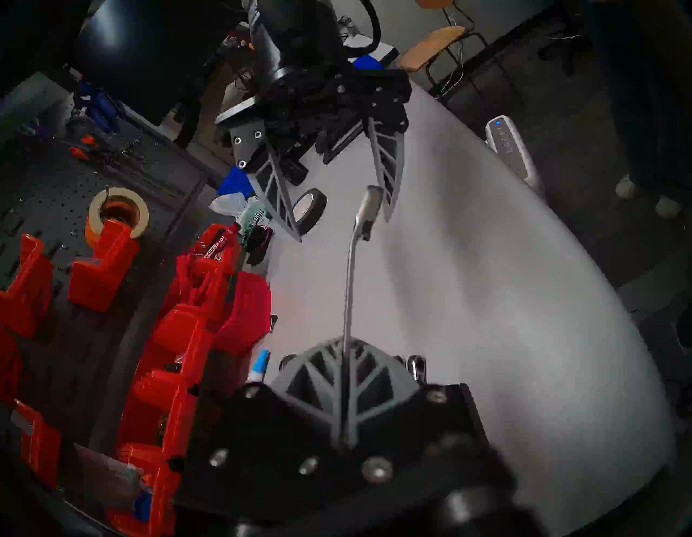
In the comparison between the surface at column 135, row 48 and the surface at column 118, row 243, the closer to the camera is the surface at column 118, row 243.
distance from the surface at column 143, row 425 to the surface at column 398, row 133 is roughly 0.541 m
The distance between the camera and the surface at column 398, row 133 comes out to 0.178 m.
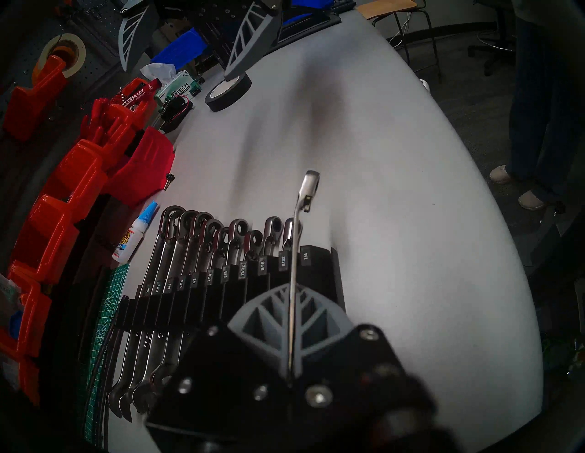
In the comparison between the surface at column 351, row 144 and the surface at column 357, row 225, the closer to the camera is the surface at column 357, row 225.
distance from the surface at column 357, row 225 to the surface at column 351, row 144 is roughly 0.101 m
The distance between the camera and the surface at column 485, row 390 comes out to 0.093 m.
